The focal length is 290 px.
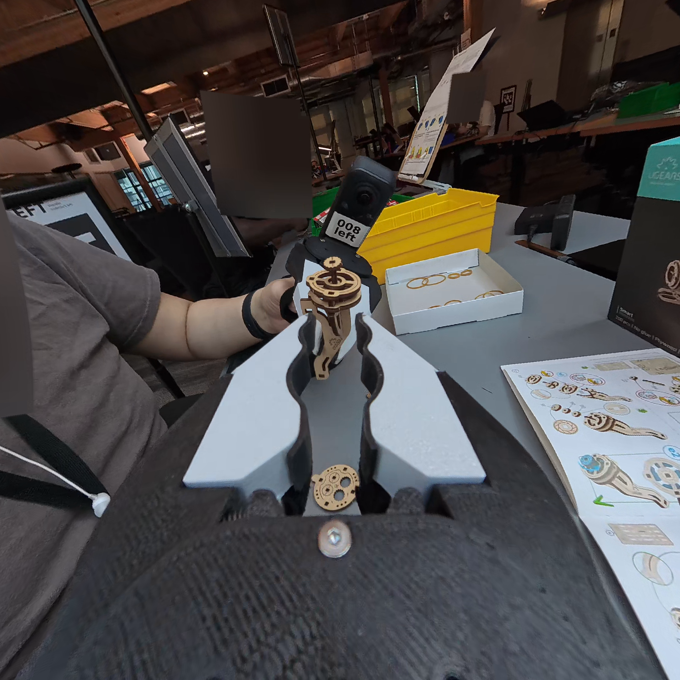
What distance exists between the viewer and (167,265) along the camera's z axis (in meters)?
1.152

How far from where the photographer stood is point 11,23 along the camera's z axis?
136.04 inches

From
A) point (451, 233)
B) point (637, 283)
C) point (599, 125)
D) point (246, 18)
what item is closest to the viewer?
point (637, 283)

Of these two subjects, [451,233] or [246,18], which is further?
[246,18]

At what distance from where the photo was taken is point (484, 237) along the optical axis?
539 millimetres

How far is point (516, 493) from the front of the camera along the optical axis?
0.061 meters

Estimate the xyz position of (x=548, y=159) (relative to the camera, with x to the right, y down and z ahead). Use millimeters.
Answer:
(2636, -2282, 3614)

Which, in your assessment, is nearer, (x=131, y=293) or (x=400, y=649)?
(x=400, y=649)

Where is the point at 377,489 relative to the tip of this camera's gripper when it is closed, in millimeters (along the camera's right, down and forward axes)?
(32, 137, 84)

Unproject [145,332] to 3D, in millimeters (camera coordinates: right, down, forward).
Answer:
(-278, -10, 407)

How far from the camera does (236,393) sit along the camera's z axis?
8.6 cm

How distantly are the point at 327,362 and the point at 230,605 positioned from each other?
0.153m

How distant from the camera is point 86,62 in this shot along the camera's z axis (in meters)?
3.737

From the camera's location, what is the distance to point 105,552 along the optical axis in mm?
52

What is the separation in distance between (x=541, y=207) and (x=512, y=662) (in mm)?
781

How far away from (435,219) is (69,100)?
19.851ft

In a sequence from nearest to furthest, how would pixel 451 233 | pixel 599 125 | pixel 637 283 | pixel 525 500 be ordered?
pixel 525 500
pixel 637 283
pixel 451 233
pixel 599 125

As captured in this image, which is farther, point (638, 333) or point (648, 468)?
point (638, 333)

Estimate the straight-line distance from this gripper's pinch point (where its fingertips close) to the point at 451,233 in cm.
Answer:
46.7

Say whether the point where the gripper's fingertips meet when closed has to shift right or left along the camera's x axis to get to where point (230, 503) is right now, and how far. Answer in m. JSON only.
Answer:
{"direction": "left", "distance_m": 0.021}

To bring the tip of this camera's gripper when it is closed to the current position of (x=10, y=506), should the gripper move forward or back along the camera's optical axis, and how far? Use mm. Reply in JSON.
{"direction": "forward", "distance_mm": 43}

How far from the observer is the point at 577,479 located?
19.3cm

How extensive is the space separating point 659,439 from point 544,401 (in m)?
0.069

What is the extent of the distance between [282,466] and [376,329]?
2.63 inches

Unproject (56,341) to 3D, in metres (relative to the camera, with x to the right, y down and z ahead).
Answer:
(-0.268, 0.002, 0.269)

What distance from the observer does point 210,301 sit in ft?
1.473
